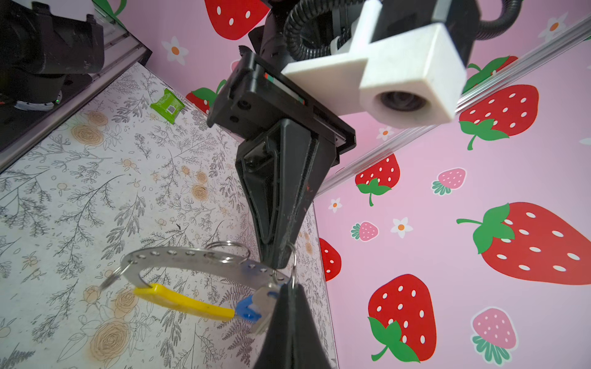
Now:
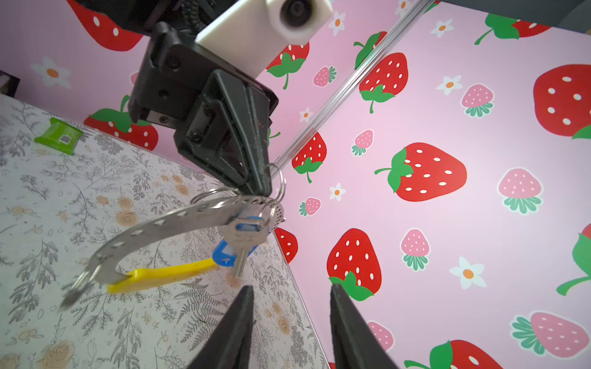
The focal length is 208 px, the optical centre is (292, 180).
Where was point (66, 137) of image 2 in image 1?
[172, 108]
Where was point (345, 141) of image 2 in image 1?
[426, 174]
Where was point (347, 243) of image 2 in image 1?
[400, 288]
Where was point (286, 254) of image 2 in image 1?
[327, 271]
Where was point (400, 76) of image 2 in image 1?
[523, 114]
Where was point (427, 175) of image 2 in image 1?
[535, 249]
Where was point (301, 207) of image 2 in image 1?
[354, 228]
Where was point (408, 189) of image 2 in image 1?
[501, 257]
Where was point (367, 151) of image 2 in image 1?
[452, 193]
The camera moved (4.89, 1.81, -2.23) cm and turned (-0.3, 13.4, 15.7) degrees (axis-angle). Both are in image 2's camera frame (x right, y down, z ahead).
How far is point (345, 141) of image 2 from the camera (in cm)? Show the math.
In image 1: (426, 174)
Lens distortion: small
Without the rotation = (426, 174) rotated by (0.3, -13.4, -15.7) degrees = (360, 148)
Shift in x = 360 - 345 = 15 px
Pixels from centre = 360 - 292 = 68 px
Depth = (focal length * move right - pixels from centre * move ahead) / shift = (208 * 4.89 - 68 * (-2.23)) / 15 = (1017.12 - (-151.64)) / 15 = 1168.76 / 15 = 77.9 cm
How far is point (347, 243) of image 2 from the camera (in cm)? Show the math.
In image 1: (400, 288)
Lens distortion: small, but non-square pixels can throw off triangulation
Estimated depth ~ 66.0 cm
